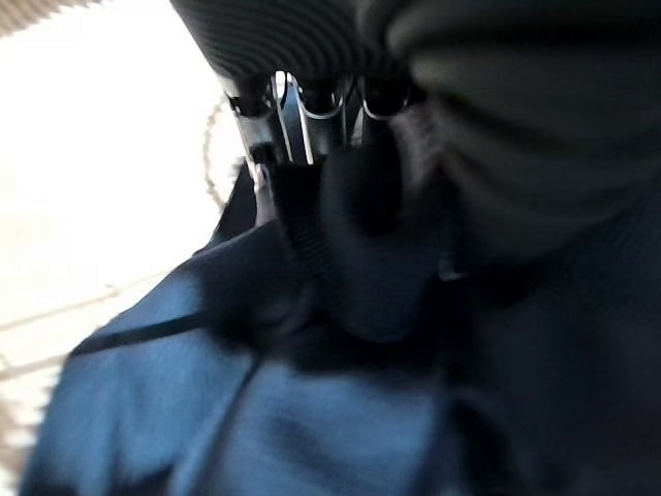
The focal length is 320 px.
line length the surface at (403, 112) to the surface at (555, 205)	41 millimetres.
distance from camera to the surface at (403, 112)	82 millimetres.
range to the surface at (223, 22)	63 millimetres.
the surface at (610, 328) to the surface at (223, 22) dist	113 millimetres.
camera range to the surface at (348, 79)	85 millimetres.
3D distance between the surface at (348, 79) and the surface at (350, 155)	25 millimetres.
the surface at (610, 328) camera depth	82 millimetres.
